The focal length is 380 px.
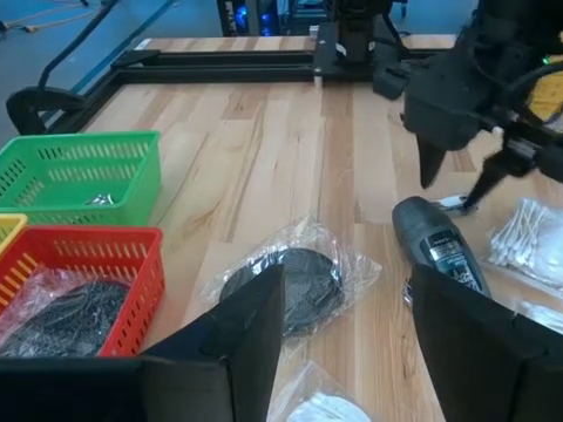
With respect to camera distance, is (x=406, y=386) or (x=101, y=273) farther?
(x=101, y=273)

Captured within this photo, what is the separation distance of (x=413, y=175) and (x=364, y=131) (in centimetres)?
9.8

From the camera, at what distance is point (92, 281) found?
0.304 meters

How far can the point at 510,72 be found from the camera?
0.228 meters

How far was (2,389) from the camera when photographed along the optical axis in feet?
0.120

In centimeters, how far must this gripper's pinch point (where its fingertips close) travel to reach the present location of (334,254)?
22.1

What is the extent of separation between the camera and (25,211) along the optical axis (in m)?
0.326

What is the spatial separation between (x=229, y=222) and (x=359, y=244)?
12.7 cm

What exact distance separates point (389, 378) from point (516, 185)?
0.249m

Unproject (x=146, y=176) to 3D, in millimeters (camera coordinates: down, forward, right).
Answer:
(-32, 370, -126)

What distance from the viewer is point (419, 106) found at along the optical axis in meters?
0.235

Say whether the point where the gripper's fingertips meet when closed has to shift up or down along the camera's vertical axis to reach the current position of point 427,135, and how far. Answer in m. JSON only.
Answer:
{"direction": "up", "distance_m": 0.070}

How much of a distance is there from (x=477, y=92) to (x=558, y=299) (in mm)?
174

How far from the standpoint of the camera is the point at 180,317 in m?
0.302

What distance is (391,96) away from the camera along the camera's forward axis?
31.5 cm

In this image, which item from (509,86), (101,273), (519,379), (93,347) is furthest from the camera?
(101,273)

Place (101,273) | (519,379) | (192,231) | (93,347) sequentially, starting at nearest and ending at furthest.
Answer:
(519,379) → (93,347) → (101,273) → (192,231)

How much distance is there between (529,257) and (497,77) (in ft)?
0.464

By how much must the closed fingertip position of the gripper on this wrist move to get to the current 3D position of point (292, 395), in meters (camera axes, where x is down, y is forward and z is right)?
(0.100, 0.138, -0.013)

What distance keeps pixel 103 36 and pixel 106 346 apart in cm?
374.0

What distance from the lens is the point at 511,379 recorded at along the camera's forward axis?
58 millimetres

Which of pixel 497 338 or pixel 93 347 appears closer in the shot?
pixel 497 338

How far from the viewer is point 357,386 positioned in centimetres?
24.6

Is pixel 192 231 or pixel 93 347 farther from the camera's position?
pixel 192 231

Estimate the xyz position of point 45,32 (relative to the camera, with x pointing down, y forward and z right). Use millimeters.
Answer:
(-1586, 3577, -2082)

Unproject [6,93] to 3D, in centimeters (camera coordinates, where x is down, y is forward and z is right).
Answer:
(-78.9, 272.4, -183.0)

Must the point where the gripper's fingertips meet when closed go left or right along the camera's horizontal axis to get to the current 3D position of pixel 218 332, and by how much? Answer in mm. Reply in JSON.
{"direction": "left", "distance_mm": 32}
